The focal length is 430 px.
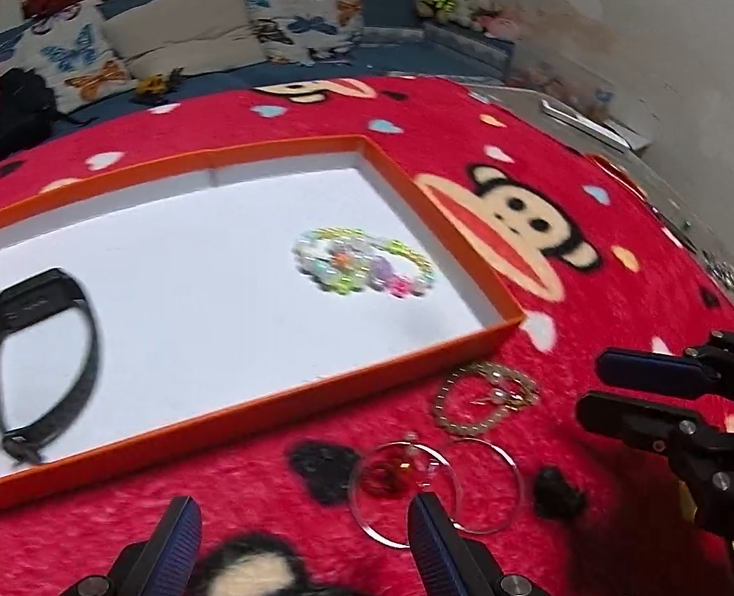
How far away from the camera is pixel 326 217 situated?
0.933ft

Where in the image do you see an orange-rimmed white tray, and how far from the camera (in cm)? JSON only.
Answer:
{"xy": [227, 417], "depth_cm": 14.9}

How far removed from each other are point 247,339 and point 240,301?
0.03 meters

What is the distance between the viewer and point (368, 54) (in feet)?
5.94

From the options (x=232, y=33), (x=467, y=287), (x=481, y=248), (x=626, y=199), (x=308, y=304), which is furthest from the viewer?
(x=232, y=33)

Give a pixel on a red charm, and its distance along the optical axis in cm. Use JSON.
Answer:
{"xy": [386, 475], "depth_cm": 17.4}

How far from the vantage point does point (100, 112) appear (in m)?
1.12

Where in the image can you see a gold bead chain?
(483, 401)

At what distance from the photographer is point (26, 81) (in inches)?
37.09

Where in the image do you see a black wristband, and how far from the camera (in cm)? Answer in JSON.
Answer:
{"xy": [40, 365], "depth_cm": 16.9}

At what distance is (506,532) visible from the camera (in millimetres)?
165

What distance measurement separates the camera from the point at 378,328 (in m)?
0.23

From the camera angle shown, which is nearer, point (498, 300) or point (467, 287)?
point (498, 300)

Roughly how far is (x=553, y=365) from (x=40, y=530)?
0.28 m

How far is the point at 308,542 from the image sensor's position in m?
0.15

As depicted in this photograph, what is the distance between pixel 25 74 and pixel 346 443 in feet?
5.18

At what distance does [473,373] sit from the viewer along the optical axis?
0.22 metres

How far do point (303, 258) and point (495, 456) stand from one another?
15.2 centimetres

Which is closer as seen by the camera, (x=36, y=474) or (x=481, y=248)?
(x=36, y=474)

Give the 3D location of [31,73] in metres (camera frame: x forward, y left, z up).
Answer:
(0.972, 1.050, 0.854)

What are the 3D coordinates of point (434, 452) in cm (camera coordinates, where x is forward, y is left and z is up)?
(18.8, -3.3, -7.0)
